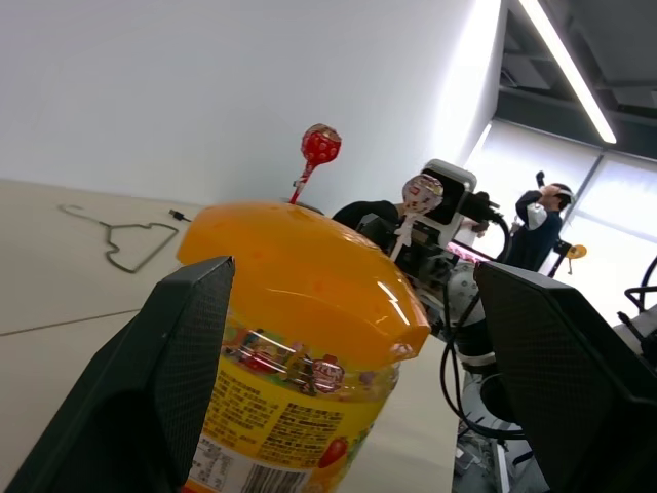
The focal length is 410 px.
[INFO] further back: pixel column 255, row 432 or pixel column 419, row 265: pixel column 419, row 265
[INFO] depth reading for pixel column 162, row 333: 63 millimetres
[INFO] farther from lens, pixel column 148, row 301 or pixel column 409, row 196: pixel column 409, row 196
